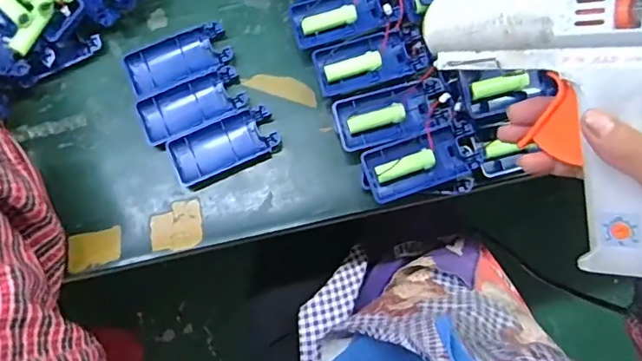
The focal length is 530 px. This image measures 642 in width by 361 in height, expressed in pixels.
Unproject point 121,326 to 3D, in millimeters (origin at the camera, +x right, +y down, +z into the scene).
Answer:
(-421, 308, 1106)

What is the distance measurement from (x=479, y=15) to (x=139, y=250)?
32.3 cm

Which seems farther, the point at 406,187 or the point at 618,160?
the point at 406,187

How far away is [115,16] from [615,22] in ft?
1.271

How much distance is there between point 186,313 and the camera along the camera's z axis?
44.45 inches

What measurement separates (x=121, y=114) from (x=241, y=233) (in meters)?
0.151

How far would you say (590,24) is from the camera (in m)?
0.281

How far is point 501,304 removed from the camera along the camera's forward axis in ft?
1.688

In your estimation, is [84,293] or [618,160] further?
[84,293]

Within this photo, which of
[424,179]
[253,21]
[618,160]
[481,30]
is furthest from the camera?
[253,21]

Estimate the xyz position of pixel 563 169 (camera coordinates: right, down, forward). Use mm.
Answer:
(148, -7, 320)

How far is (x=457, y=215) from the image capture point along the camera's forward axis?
81.7cm

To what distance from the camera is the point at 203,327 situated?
1125mm

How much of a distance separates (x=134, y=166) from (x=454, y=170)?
0.274 m

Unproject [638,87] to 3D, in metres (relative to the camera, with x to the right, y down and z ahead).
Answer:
(0.164, -0.048, 0.272)

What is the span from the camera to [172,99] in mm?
468

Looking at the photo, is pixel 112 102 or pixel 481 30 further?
pixel 112 102

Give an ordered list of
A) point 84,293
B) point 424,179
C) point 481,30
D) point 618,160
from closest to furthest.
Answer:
point 618,160
point 481,30
point 424,179
point 84,293

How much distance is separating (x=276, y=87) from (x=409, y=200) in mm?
156

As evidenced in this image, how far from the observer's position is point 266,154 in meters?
0.454

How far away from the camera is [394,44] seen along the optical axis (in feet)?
1.497

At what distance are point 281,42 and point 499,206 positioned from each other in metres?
0.469

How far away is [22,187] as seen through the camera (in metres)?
0.356
